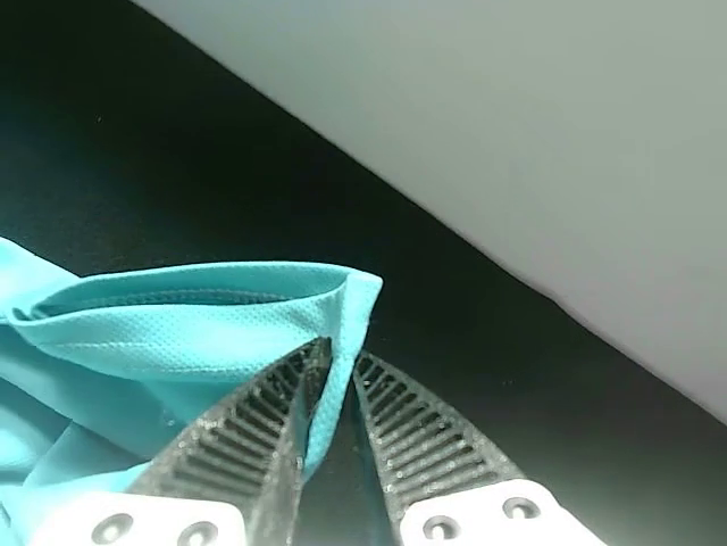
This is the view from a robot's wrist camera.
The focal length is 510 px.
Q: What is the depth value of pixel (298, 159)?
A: about 336 mm
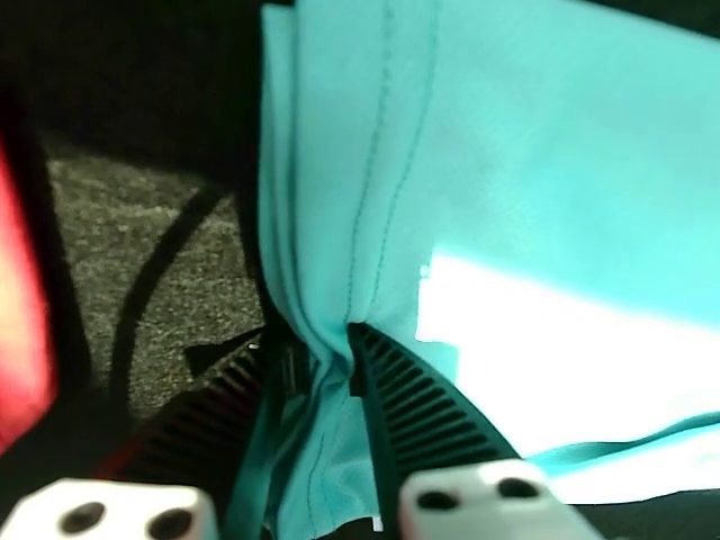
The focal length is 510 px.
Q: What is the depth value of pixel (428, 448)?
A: about 88 mm
